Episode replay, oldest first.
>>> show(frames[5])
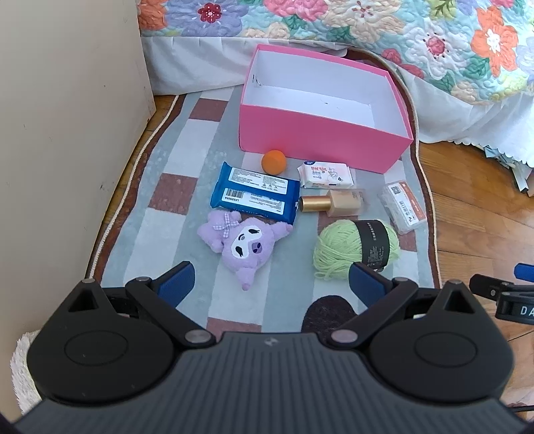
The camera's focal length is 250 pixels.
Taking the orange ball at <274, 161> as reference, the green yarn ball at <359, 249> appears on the right side in the photo.
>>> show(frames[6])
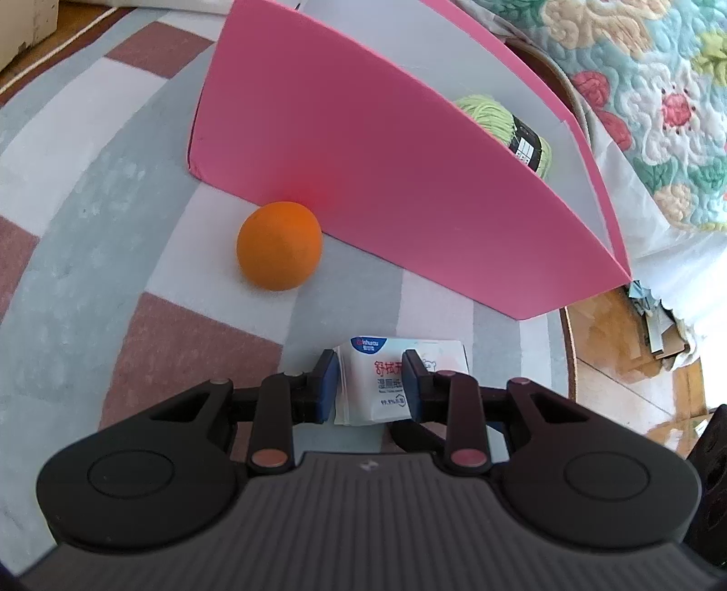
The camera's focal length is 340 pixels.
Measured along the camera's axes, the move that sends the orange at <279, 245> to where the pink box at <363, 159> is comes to 0.035 metres right, 0.038 metres up and 0.001 metres forward.
